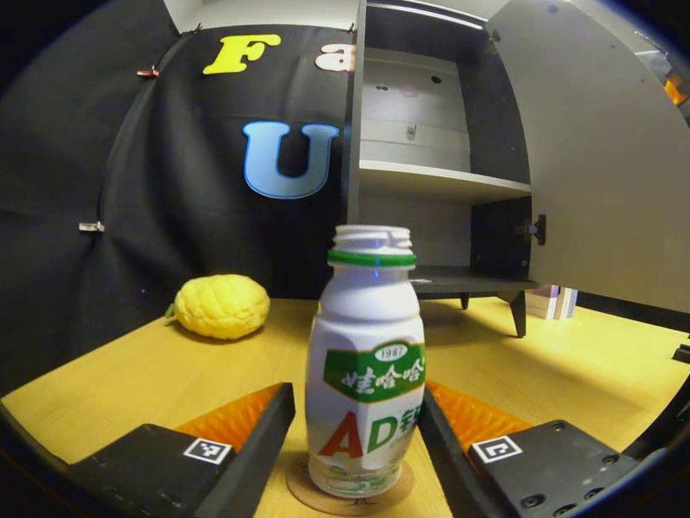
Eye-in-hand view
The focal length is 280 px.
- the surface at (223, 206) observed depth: 748 mm
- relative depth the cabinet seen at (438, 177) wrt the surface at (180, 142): -282 mm
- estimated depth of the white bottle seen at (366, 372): 94 mm
